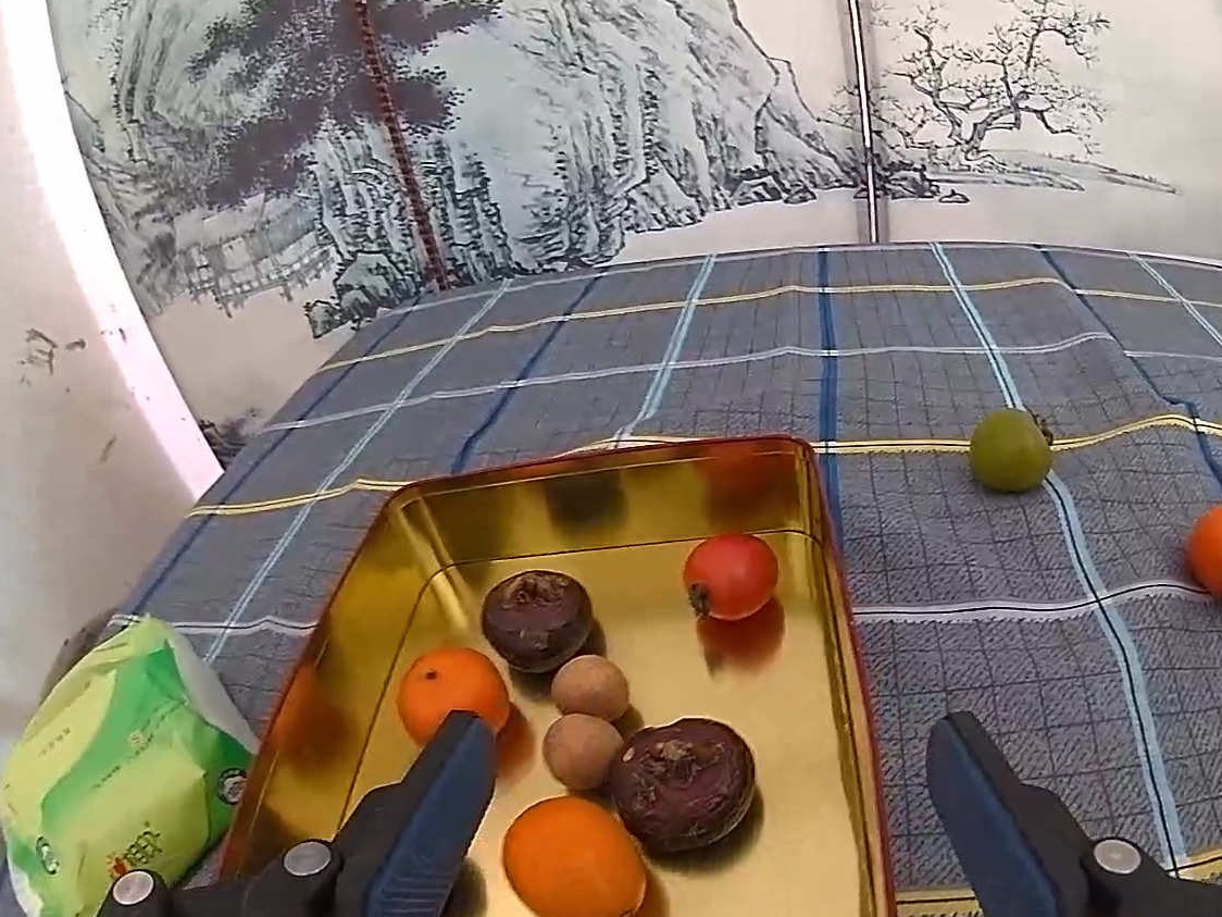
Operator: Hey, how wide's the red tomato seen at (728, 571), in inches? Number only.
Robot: 1.3
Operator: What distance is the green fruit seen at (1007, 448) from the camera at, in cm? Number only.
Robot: 26.8
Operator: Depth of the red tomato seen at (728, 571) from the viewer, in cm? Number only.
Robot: 23.2
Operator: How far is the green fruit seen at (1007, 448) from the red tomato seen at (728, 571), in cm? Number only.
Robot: 13.7
